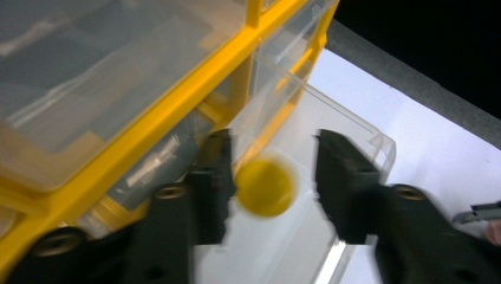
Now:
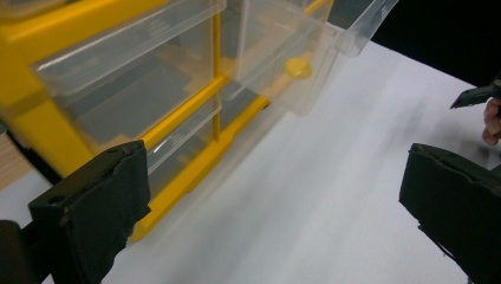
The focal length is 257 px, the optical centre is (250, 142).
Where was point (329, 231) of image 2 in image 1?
out of view
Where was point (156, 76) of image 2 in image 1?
out of view
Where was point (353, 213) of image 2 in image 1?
out of view
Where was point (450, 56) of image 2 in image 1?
[465, 47]
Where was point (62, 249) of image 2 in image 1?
on the gripper
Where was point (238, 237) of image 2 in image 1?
out of view
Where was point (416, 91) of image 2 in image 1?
[415, 152]
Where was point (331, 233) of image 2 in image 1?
out of view
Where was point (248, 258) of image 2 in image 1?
out of view
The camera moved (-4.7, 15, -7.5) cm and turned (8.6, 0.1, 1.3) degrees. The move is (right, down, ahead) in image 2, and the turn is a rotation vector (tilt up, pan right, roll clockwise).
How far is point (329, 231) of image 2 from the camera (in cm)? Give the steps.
In image 1: out of view, so can't triangulate
Depth ≈ 28.2 cm
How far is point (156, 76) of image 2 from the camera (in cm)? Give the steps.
In image 1: out of view, so can't triangulate
Depth ≈ 16.6 cm
